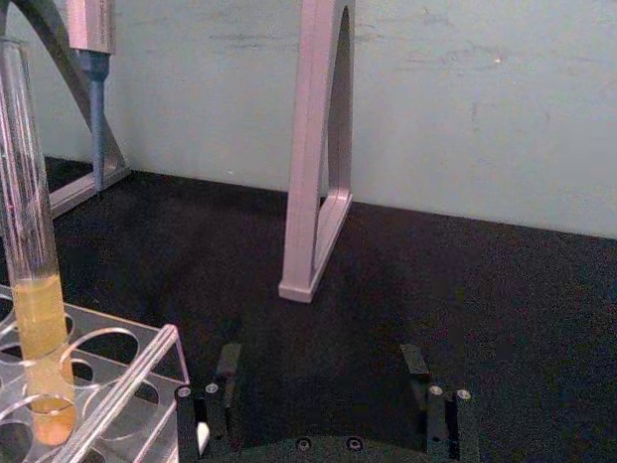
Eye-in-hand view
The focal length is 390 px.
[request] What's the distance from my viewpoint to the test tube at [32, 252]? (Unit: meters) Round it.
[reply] 0.16 meters
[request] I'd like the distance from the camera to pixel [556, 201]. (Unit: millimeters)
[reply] 383 millimeters
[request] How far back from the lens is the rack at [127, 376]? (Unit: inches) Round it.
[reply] 6 inches
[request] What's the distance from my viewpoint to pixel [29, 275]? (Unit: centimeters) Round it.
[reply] 16 centimeters
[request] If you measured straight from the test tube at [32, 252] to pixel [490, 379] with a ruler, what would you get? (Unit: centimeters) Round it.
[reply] 25 centimeters
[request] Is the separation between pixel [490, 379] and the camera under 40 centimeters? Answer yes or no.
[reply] Yes
